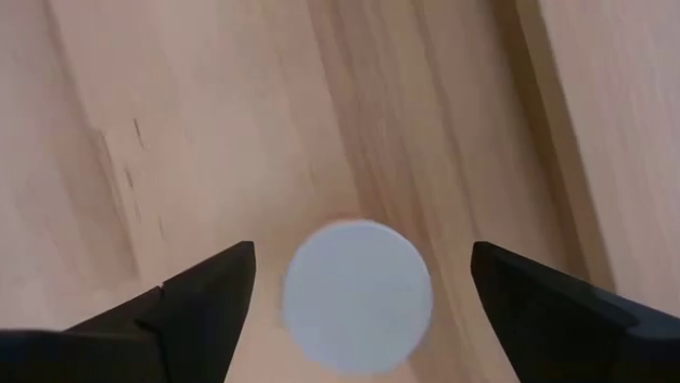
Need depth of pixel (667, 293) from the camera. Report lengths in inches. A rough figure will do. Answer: 5 inches
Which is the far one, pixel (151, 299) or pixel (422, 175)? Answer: pixel (422, 175)
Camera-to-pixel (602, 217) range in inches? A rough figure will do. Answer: 5 inches
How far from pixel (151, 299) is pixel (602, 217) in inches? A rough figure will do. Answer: 6 inches
